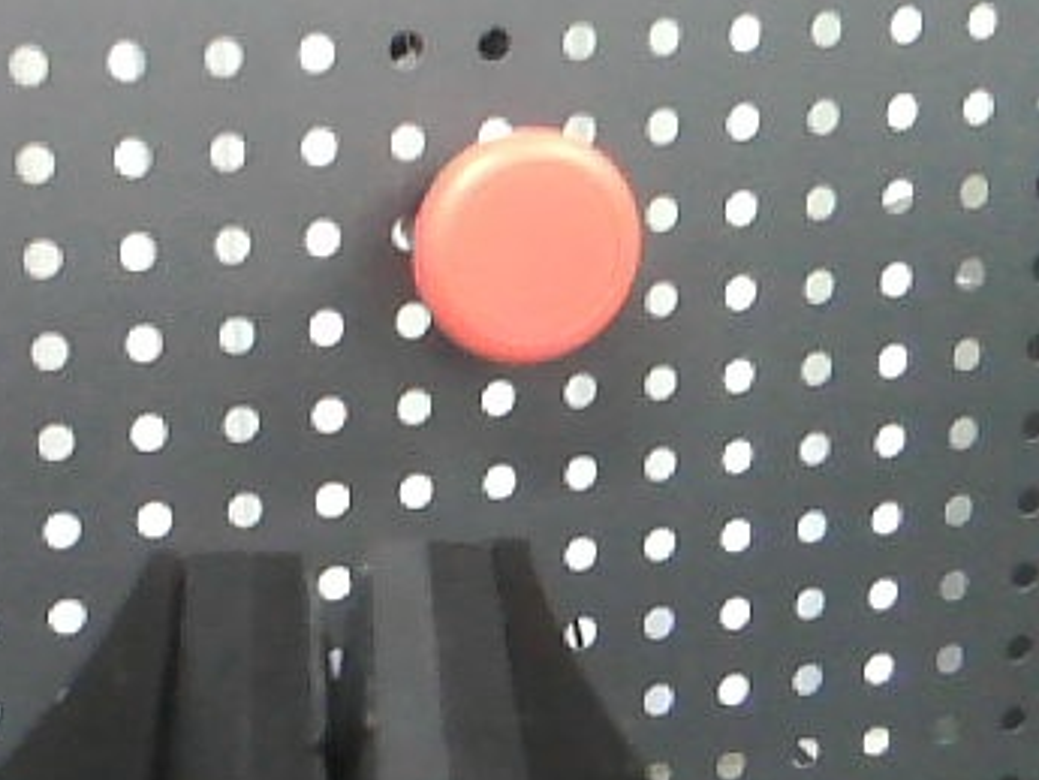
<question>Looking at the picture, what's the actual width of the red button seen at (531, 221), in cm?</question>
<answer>About 3.9 cm.</answer>
